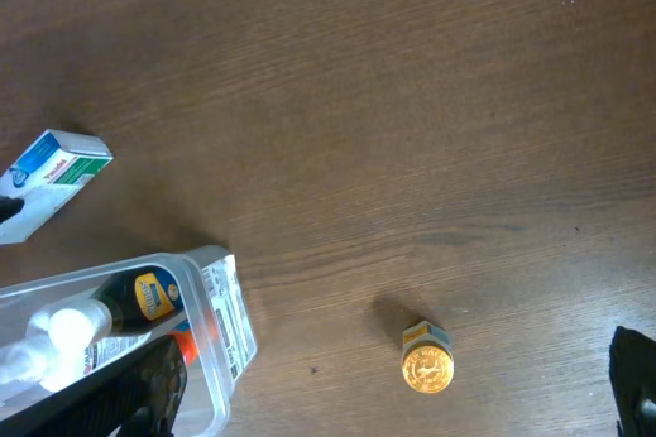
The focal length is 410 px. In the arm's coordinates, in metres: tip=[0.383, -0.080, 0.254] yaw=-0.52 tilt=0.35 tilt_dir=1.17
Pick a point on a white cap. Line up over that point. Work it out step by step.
White cap: at (78, 327)
Where the gripper would land: (395, 225)
Error right in the picture ≈ -0.198 m
Error up in the picture ≈ -0.053 m
Picture right, in the arm's axes = (cos(yaw), sin(yaw)) = (cos(-0.52), sin(-0.52)) = (0.868, -0.497)
Picture up, in the arm's axes = (-sin(yaw), cos(yaw)) = (0.497, 0.868)
Move = error right · picture right + error up · picture up = -0.198 · (0.868, -0.497) + (-0.053) · (0.497, 0.868) = (-0.198, 0.052) m
New position = tip + move = (0.383, -0.080) + (-0.198, 0.052) = (0.185, -0.028) m
Distance to move = √((-0.198)² + 0.052²) = 0.205 m
Lined up already (within 0.02 m)? 0.205 ≥ 0.02, so no
